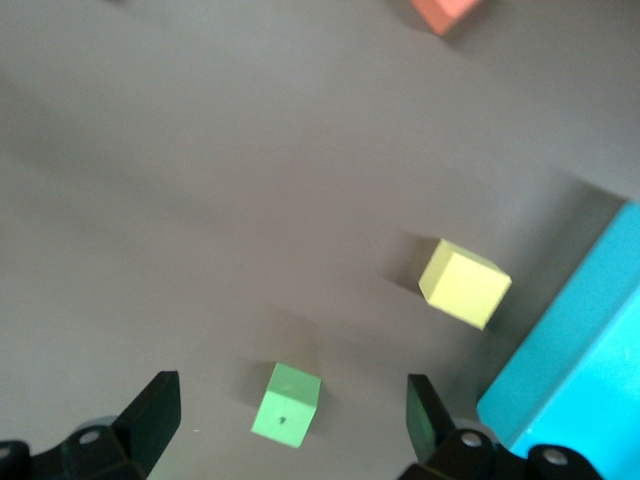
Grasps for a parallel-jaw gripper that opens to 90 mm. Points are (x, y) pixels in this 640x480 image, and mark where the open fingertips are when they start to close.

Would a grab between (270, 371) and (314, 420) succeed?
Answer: Yes

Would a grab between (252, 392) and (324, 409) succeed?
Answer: Yes

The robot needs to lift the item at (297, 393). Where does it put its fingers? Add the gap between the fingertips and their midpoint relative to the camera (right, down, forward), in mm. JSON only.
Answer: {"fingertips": [[256, 391], [318, 414]], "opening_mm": 81, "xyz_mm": [-43, 196, 469]}

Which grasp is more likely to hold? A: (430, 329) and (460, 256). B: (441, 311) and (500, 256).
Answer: B

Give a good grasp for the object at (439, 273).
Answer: [[440, 313], [484, 246]]

